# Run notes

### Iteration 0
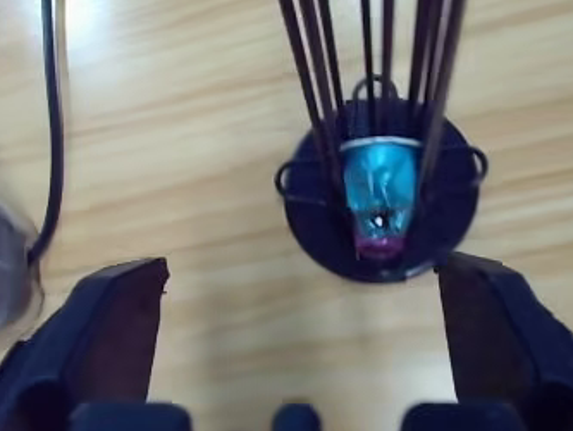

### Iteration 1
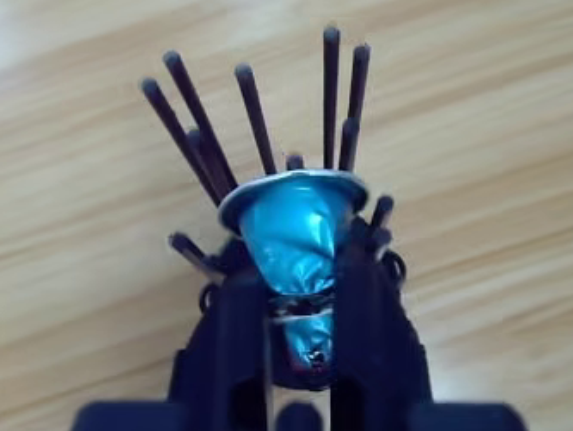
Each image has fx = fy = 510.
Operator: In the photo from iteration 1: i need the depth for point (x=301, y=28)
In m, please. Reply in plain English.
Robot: Somewhere near 0.344 m.
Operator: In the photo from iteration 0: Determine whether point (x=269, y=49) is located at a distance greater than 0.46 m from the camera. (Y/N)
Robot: N

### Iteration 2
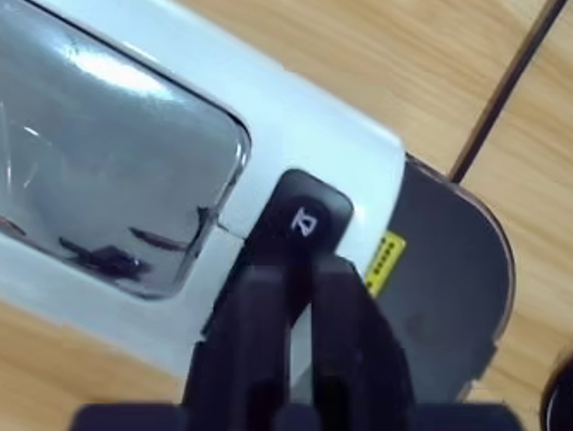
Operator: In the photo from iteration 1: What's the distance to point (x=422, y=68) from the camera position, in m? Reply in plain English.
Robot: About 0.333 m.

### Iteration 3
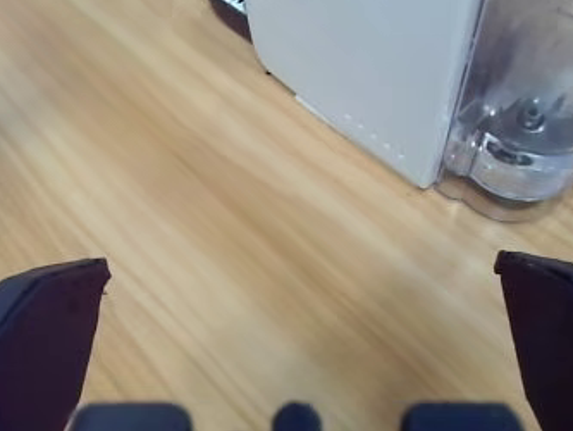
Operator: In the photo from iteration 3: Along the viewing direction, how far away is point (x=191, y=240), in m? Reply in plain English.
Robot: 0.338 m or so.
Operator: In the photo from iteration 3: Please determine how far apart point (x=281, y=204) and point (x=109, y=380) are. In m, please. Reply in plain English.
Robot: I get 0.154 m.
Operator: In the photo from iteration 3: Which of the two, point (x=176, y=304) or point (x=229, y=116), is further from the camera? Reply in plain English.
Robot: I think point (x=229, y=116).
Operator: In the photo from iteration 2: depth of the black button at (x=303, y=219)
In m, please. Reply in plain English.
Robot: It's roughly 0.124 m from the lens.
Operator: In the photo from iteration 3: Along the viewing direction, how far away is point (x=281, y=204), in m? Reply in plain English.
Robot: Depth: 0.346 m.
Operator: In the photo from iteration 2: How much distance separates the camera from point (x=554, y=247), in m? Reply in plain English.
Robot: I'd say 0.365 m.
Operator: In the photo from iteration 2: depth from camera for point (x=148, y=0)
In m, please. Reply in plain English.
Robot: I'd say 0.140 m.
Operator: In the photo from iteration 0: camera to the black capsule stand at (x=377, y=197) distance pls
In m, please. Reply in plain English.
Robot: 0.225 m, roughly.
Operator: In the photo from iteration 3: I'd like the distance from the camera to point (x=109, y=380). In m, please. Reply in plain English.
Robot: Maybe 0.292 m.
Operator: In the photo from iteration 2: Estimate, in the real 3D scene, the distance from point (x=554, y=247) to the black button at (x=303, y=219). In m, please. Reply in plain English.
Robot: Straight line: 0.307 m.
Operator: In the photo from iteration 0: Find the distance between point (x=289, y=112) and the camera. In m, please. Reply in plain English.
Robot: Point (x=289, y=112) sits about 0.332 m away.
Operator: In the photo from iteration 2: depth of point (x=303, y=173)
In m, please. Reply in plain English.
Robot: 0.127 m, roughly.
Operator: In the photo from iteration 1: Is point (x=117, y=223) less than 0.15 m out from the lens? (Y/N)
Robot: N
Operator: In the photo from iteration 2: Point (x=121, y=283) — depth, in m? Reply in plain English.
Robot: 0.125 m from the camera.
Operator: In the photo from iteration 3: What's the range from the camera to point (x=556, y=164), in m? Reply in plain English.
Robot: The depth is 0.272 m.
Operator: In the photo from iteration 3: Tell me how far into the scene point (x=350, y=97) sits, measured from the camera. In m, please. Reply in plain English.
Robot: It's 0.337 m away.
